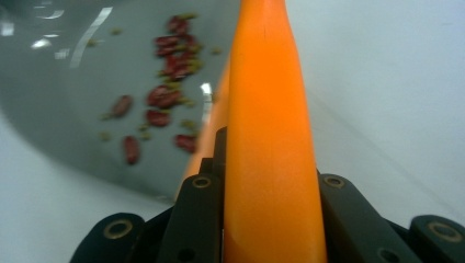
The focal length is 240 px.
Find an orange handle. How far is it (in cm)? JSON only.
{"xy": [273, 220], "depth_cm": 6.2}
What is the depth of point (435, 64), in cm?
14.6
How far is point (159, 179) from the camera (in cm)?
13.3
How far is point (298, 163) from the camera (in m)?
0.069
